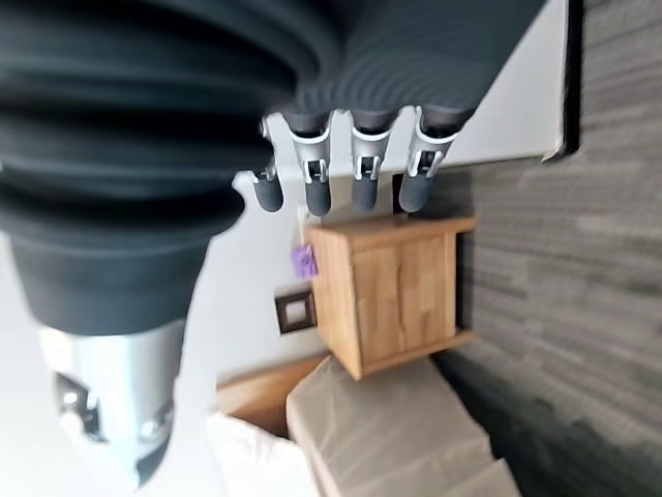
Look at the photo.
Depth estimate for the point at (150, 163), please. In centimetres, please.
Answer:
About 5.6 cm
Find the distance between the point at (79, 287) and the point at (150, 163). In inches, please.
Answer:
About 1.2 in
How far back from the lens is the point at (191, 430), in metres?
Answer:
About 1.055 m
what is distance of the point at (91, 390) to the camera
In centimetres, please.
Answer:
About 8.2 cm
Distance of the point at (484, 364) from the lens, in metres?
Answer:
About 0.969 m
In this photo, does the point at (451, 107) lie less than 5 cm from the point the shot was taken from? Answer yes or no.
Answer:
No
